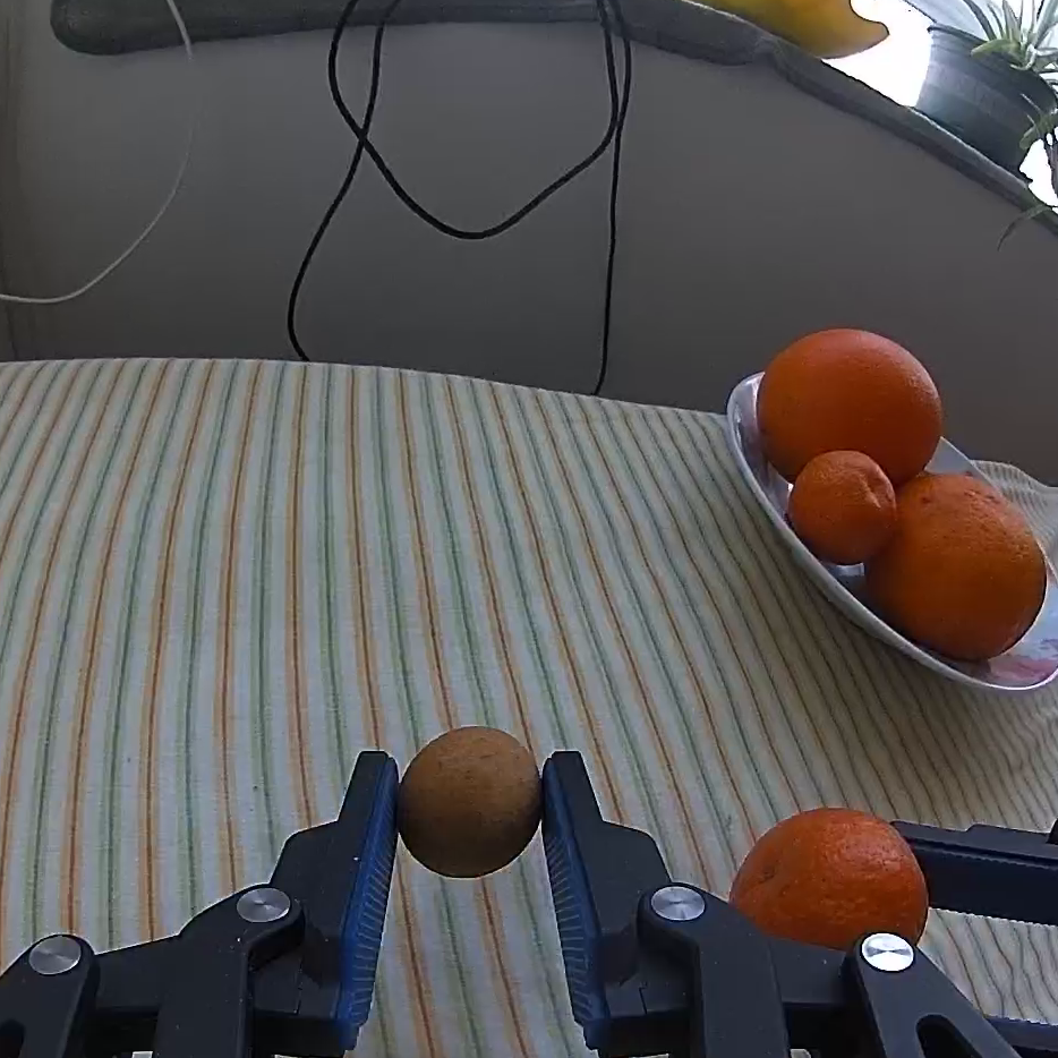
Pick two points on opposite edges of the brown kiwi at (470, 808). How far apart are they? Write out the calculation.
True span ≈ 2.6 cm
Edge pixels: (470, 726), (470, 878)
Apparent span = 878 - 726 = 152 px
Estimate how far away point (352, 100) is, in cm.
31.0
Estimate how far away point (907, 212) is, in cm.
40.3
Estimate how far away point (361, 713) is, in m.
0.169
